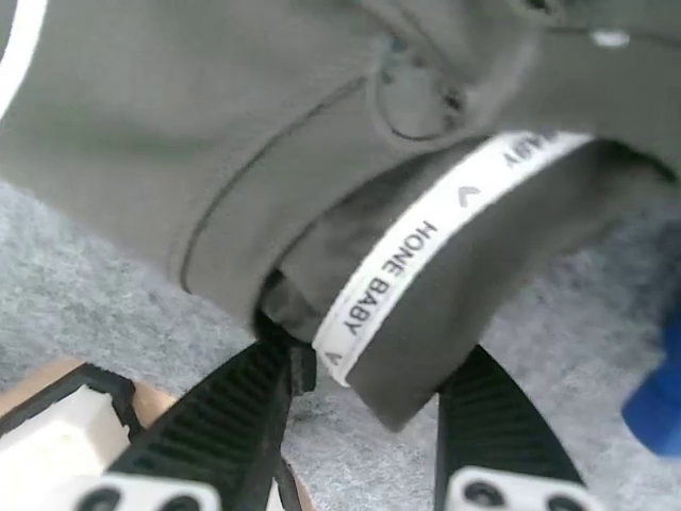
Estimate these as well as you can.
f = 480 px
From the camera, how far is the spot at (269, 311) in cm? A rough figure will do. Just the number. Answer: 12
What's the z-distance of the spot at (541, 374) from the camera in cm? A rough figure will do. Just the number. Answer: 14
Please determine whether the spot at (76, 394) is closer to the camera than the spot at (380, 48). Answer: no
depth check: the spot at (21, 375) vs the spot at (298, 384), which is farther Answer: spot at (21, 375)
